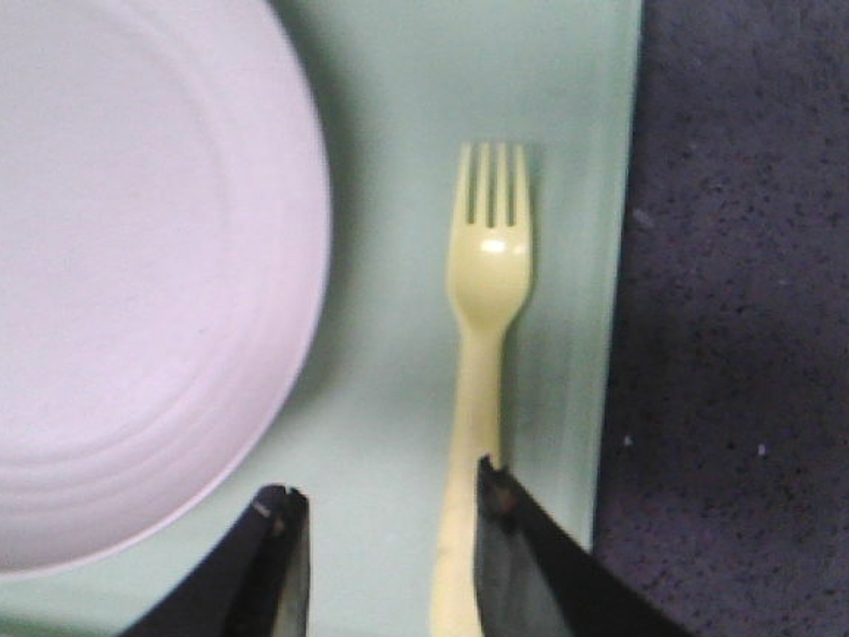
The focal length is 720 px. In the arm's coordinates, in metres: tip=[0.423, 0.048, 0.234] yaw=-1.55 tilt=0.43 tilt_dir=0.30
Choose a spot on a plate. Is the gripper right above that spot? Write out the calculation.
Plate: pixel (118, 194)
Where the gripper would land: (436, 452)
Gap right in the image ≈ -0.100 m
Gap up in the image ≈ 0.087 m
Image right, in the arm's axes = (cos(yaw), sin(yaw)) = (cos(-1.55), sin(-1.55)) = (0.021, -1.000)
Image up, in the arm's axes = (-sin(yaw), cos(yaw)) = (1.000, 0.021)
Move = gap right · image right + gap up · image up = -0.100 · (0.021, -1.000) + 0.087 · (1.000, 0.021) = (0.085, 0.102) m
New position = tip + move = (0.423, 0.048) + (0.085, 0.102) = (0.508, 0.150) m
Length of the move = √(0.085² + 0.102²) = 0.133 m
Lined up (within 0.02 m)? 0.133 ≥ 0.02, so no
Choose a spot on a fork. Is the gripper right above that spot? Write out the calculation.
Fork: pixel (490, 231)
Where the gripper would land: (436, 452)
Gap right in the image ≈ 0.019 m
Gap up in the image ≈ 0.070 m
Image right, in the arm's axes = (cos(yaw), sin(yaw)) = (cos(-1.55), sin(-1.55)) = (0.021, -1.000)
Image up, in the arm's axes = (-sin(yaw), cos(yaw)) = (1.000, 0.021)
Move = gap right · image right + gap up · image up = 0.019 · (0.021, -1.000) + 0.070 · (1.000, 0.021) = (0.070, -0.018) m
New position = tip + move = (0.423, 0.048) + (0.070, -0.018) = (0.493, 0.030) m
Length of the move = √(0.070² + (-0.018)²) = 0.072 m
Lined up (within 0.02 m)? 0.072 ≥ 0.02, so no
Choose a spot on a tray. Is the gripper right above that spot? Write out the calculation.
Tray: pixel (415, 80)
Where the gripper would land: (436, 452)
Gap right in the image ≈ -0.003 m
Gap up in the image ≈ 0.118 m
Image right, in the arm's axes = (cos(yaw), sin(yaw)) = (cos(-1.55), sin(-1.55)) = (0.021, -1.000)
Image up, in the arm's axes = (-sin(yaw), cos(yaw)) = (1.000, 0.021)
Move = gap right · image right + gap up · image up = -0.003 · (0.021, -1.000) + 0.118 · (1.000, 0.021) = (0.118, 0.005) m
New position = tip + move = (0.423, 0.048) + (0.118, 0.005) = (0.541, 0.053) m
Length of the move = √(0.118² + 0.005²) = 0.118 m
Lined up (within 0.02 m)? 0.118 ≥ 0.02, so no
